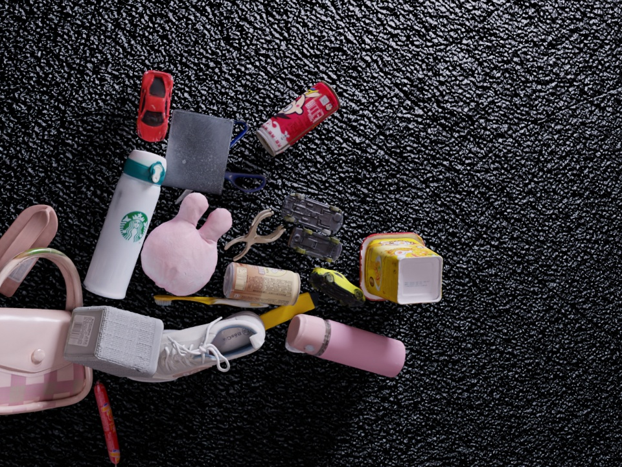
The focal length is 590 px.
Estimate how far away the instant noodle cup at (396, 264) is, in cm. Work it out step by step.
Opposite edges: (359, 268), (442, 268)
Actual size parallel to the image plane: about 13.5 cm
Apparent size = 442 - 359 = 83 px
Depth = focal length * actual size / apparent size = 590 * 13.5 / 83 = 96.0 cm
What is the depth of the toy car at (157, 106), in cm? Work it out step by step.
Opposite edges: (158, 70), (149, 142)
Actual size parallel to the image plane: about 10.9 cm
Apparent size = sqrt((158 - 149)^2 + (142 - 70)^2) = 73 px
Depth = focal length * actual size / apparent size = 590 * 10.9 / 73 = 88.1 cm
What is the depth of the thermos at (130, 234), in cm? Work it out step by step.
Opposite edges: (150, 152), (101, 296)
Actual size parallel to the image plane: about 23.1 cm
Apparent size = sqrt((150 - 101)^2 + (296 - 152)^2) = 152 px
Depth = focal length * actual size / apparent size = 590 * 23.1 / 152 = 89.7 cm
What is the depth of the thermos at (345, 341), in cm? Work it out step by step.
Opposite edges: (287, 329), (404, 360)
Actual size parallel to the image plane: about 20.5 cm
Apparent size = sqrt((404 - 287)^2 + (360 - 329)^2) = 121 px
Depth = focal length * actual size / apparent size = 590 * 20.5 / 121 = 100.0 cm
